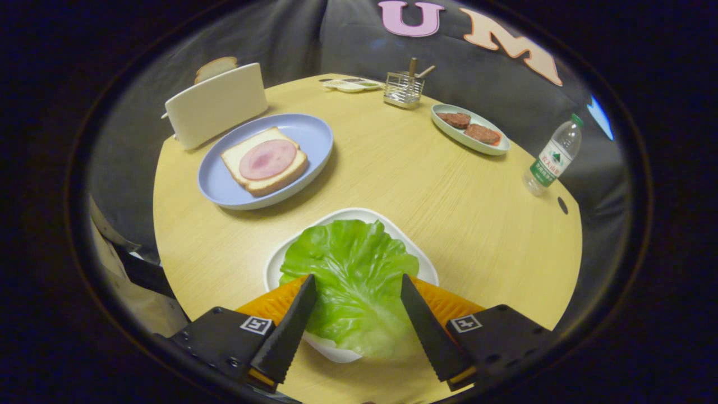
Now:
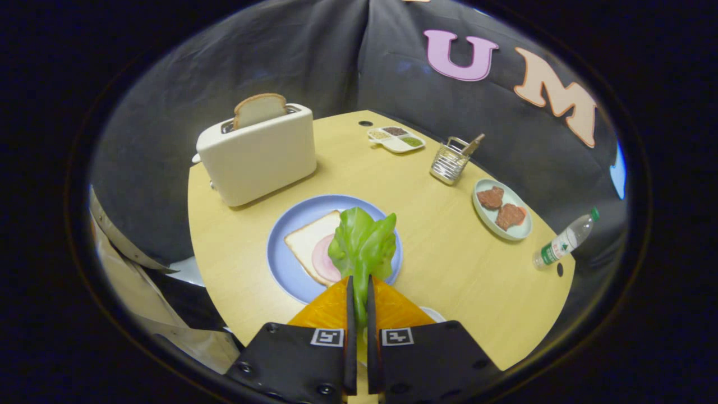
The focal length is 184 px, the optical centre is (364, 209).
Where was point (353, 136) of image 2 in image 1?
[311, 87]
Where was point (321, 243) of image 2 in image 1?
[252, 150]
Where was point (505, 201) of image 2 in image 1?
[472, 122]
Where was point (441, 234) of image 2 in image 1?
[392, 142]
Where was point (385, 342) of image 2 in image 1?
on the gripper
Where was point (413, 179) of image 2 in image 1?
[367, 108]
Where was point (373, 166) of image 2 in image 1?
[324, 103]
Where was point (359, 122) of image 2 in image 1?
[319, 80]
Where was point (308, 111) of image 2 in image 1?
[256, 62]
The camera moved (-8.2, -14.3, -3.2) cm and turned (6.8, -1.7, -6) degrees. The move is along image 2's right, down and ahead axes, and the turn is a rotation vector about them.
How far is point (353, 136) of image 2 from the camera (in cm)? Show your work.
Same point in image 1: (311, 87)
Lens distortion: too large to triangulate
Depth ≈ 55.0 cm
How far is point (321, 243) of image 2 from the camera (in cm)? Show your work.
Same point in image 1: (252, 150)
Lens distortion: too large to triangulate
Depth ≈ 25.9 cm
